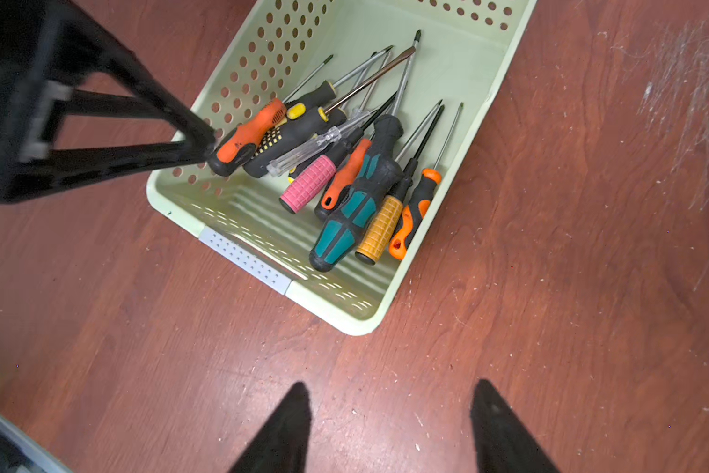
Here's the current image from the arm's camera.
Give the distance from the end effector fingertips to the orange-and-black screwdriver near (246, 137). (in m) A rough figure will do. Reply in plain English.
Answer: Approximately 0.26m.
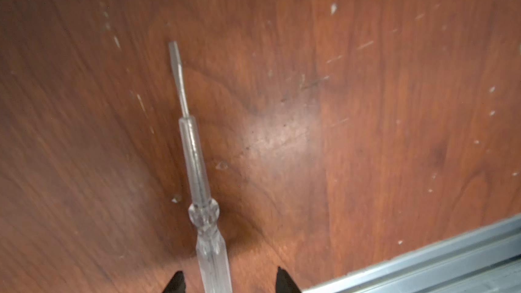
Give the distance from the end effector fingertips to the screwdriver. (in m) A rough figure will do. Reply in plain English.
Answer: Approximately 0.04m.
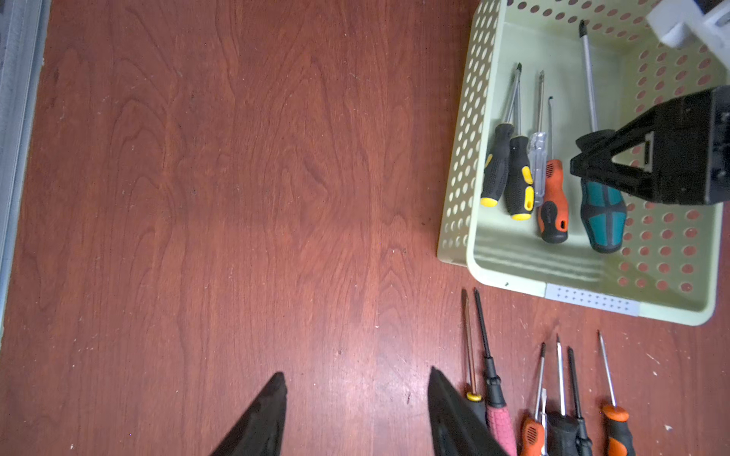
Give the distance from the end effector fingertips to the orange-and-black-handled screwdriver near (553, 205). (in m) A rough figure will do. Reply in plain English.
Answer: Approximately 0.28m.
